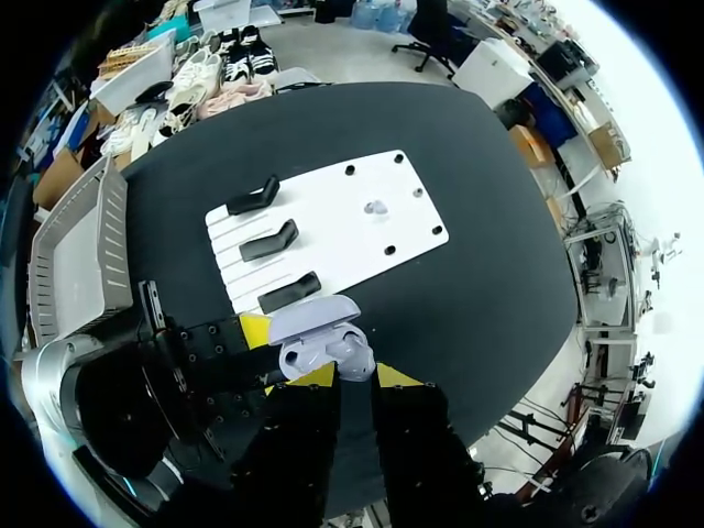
Query: Which is at less depth: pixel (317, 143) or pixel (171, 353)? Reply in plain English.
Result: In this photo, of pixel (317, 143) and pixel (171, 353), the one closer to the camera is pixel (171, 353).
Query: Pixel (304, 94) is it farther from camera than the case @ (310, 320)?
Result: yep
Query: How far is the small pale earbud @ (354, 359) from me, looking through this camera? Reply in plain English.
Result: The estimated depth of the small pale earbud @ (354, 359) from the camera is 105 millimetres.
Query: Quick one: depth of pixel (408, 352)? Reply in plain English.
Result: Looking through the camera, pixel (408, 352) is about 290 millimetres away.
Query: Work out whether pixel (347, 461) or pixel (480, 448) is the more distant one. Reply in plain English.
Result: Given pixel (347, 461) and pixel (480, 448), the farther one from the lens is pixel (480, 448).
Query: Camera distance of pixel (275, 263)? Reply in plain English.
Result: Measured from the camera, pixel (275, 263) is 259 millimetres away.
Query: Give an estimate of the distance between the small pale earbud @ (354, 359) and pixel (408, 352). Reply in plain English.
Result: distance from the small pale earbud @ (354, 359) to pixel (408, 352) is roughly 207 millimetres
